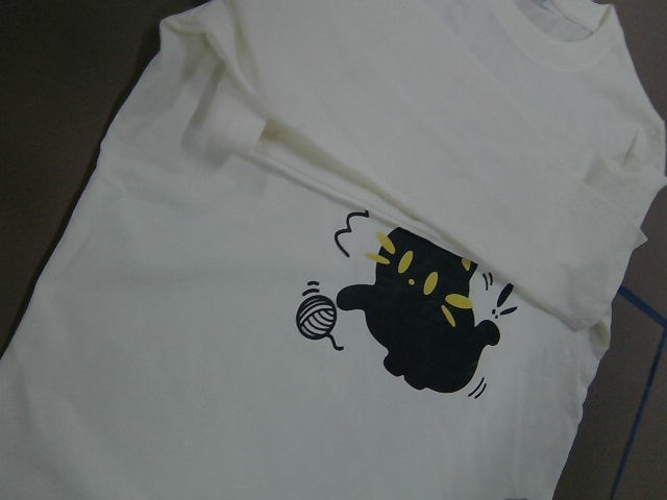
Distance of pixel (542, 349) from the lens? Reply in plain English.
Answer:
Maybe 0.384 m.
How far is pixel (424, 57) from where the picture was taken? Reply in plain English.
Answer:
Close to 0.303 m.
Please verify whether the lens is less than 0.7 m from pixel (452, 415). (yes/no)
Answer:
yes
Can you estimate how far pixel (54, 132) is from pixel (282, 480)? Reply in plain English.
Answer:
It comes to 0.231 m.
